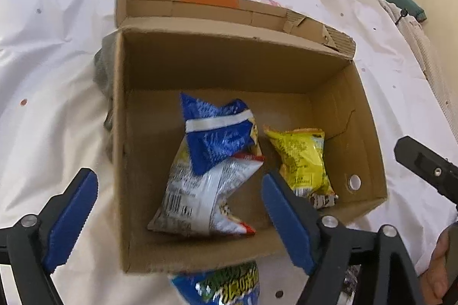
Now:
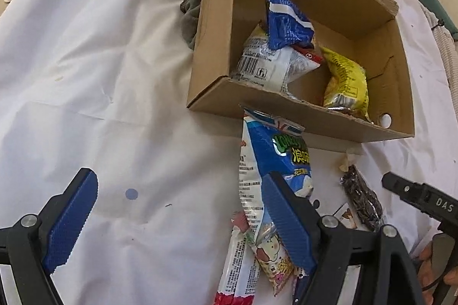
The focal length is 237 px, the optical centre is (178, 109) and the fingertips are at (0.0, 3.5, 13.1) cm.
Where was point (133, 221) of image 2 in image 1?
out of view
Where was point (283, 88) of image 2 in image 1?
[211, 225]
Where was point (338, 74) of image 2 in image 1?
[288, 163]
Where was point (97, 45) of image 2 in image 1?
[34, 189]
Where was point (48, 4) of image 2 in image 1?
out of view
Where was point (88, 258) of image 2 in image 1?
out of view
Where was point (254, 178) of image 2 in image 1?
out of view
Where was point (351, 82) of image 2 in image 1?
[303, 170]
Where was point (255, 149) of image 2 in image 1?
[184, 297]
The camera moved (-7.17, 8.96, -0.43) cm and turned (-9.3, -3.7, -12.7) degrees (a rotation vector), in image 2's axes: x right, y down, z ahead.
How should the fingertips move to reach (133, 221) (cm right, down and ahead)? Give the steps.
In image 1: out of view, so can't triangulate
Depth ≈ 17.7 cm
Right of the camera ≈ -3.7 cm
Down from the camera ≈ 9.3 cm
From the fingertips = (right, down, depth) - fingertips = (-3.7, 9.3, 17.7) - (0.0, 3.5, 13.1) = (-3.7, 5.8, 4.6) cm
Between the fingers? no
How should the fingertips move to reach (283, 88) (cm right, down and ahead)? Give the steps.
In image 1: (211, 225)
Lens distortion: too large to triangulate
Depth ≈ 19.3 cm
Right of the camera ≈ 9.3 cm
Down from the camera ≈ -1.8 cm
From the fingertips = (right, down, depth) - fingertips = (9.3, -1.8, 19.3) - (0.0, 3.5, 13.1) = (9.3, -5.3, 6.2) cm
Between the fingers? no
